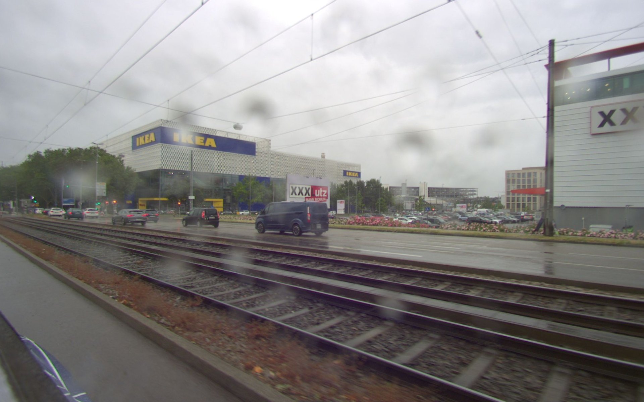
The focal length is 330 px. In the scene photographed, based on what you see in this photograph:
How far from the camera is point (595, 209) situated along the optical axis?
54.3 m

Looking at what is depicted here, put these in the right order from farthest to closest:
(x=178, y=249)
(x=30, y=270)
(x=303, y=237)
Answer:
1. (x=303, y=237)
2. (x=178, y=249)
3. (x=30, y=270)

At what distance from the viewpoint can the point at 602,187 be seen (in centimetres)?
5363

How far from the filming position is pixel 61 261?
356 inches

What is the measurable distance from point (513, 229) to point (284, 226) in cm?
1718

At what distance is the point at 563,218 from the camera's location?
5738 centimetres

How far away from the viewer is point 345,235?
19583 mm

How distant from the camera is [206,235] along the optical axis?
17172 mm

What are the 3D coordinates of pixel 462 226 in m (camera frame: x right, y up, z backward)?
(11.79, -2.08, -27.12)

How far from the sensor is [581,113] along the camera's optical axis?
5560 cm

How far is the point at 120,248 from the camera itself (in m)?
12.9

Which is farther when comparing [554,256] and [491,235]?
[491,235]

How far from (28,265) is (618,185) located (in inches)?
2757

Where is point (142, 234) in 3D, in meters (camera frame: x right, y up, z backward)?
(-10.31, -1.97, -19.71)

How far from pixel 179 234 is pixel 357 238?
10048 mm

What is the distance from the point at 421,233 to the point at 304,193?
22.9 meters

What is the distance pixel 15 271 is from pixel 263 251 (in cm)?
647

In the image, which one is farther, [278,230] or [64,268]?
[278,230]

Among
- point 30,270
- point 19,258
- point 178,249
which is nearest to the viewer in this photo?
point 30,270

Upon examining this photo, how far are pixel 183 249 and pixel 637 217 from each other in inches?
2599

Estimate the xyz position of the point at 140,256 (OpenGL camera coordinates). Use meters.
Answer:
(-5.97, -1.85, -11.28)

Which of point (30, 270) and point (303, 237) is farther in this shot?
point (303, 237)

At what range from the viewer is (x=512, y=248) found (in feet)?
45.8
